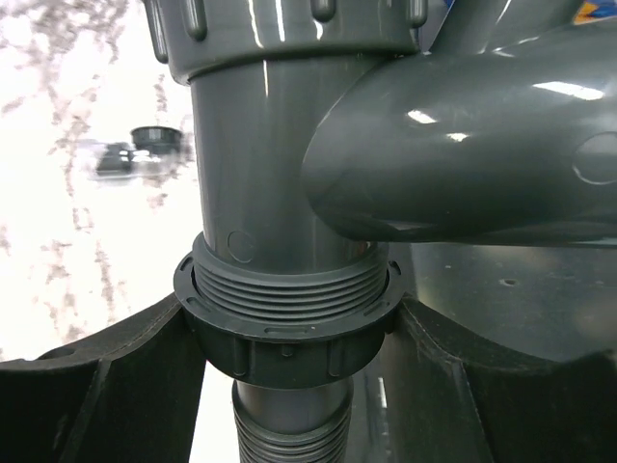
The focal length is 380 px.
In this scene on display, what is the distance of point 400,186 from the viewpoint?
75 millimetres

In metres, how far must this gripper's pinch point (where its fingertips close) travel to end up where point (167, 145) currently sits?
0.432

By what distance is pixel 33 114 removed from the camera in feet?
1.828

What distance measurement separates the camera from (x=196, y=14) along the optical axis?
75 millimetres

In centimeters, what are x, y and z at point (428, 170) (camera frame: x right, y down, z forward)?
(2.2, -1.3, 7.2)

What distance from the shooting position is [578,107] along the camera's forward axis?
0.205 feet

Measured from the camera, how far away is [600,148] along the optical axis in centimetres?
6.3

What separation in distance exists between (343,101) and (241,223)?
0.120 feet

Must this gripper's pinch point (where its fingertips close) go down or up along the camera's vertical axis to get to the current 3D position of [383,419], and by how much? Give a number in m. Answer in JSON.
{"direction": "down", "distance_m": 0.210}

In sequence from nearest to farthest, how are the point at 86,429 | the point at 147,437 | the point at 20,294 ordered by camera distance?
1. the point at 86,429
2. the point at 147,437
3. the point at 20,294

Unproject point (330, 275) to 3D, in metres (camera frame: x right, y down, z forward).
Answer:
(0.005, 0.010, 0.093)

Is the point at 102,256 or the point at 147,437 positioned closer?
the point at 147,437

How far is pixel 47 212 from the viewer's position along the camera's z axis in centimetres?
51.7

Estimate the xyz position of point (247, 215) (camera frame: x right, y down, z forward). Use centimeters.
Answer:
(-1.5, -0.5, 9.0)

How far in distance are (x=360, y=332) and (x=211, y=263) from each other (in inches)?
1.67

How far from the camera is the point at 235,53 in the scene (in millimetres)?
75

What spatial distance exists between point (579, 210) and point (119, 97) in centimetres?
64.7

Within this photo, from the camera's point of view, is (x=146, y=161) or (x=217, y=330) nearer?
(x=217, y=330)

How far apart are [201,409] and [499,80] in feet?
1.609

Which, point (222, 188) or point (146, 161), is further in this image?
point (146, 161)

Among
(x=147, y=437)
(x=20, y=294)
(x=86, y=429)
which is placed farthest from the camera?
(x=20, y=294)

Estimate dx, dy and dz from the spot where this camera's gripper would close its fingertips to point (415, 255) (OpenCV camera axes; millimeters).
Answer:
(153, 8, 385)

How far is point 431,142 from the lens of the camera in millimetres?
71

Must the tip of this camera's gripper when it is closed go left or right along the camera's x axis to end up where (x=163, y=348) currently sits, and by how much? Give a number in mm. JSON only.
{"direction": "left", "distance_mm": 31}

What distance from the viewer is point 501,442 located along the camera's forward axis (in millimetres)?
56

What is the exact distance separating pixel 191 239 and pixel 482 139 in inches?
19.40

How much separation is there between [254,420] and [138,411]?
0.176 feet
